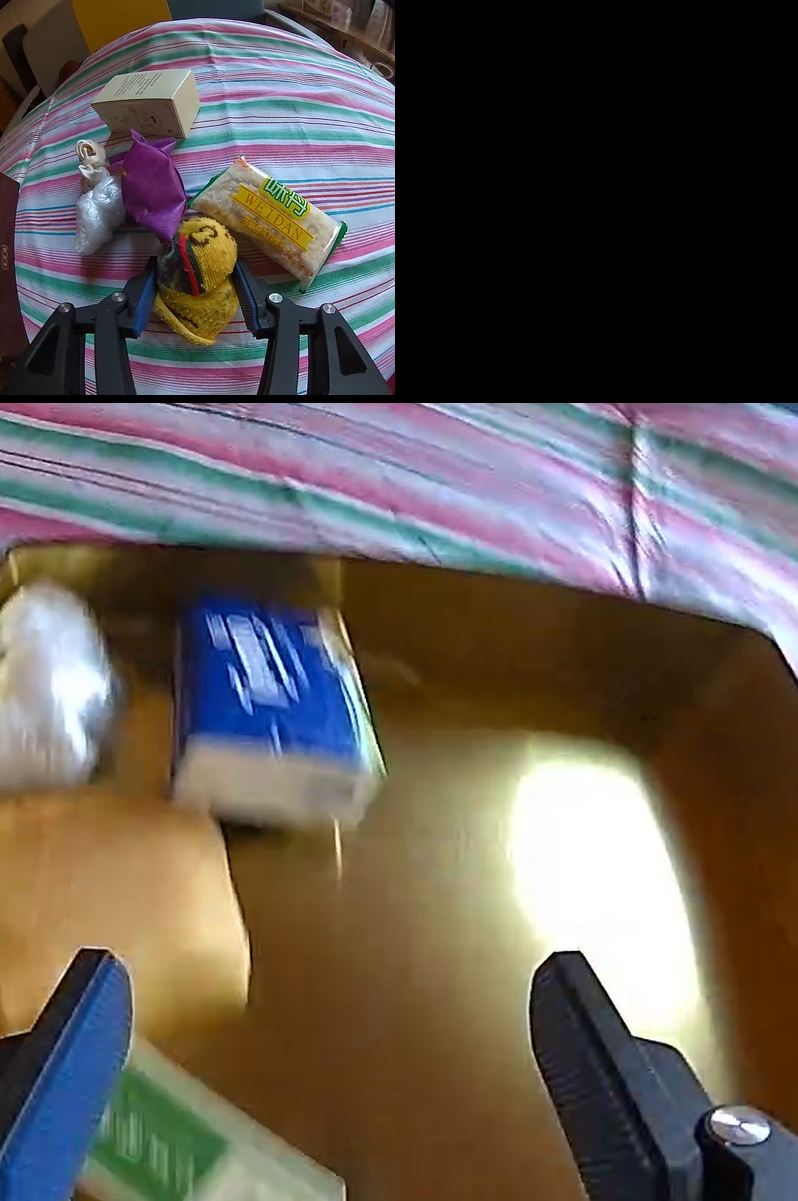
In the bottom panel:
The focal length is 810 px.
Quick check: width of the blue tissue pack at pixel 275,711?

That'd be about 5.4 cm.

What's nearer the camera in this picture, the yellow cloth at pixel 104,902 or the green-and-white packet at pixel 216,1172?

It looks like the green-and-white packet is nearer.

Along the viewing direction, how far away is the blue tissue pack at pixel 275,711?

Roughly 21.7 cm from the viewpoint.

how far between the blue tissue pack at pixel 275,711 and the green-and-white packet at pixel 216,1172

roughly 11.9 cm

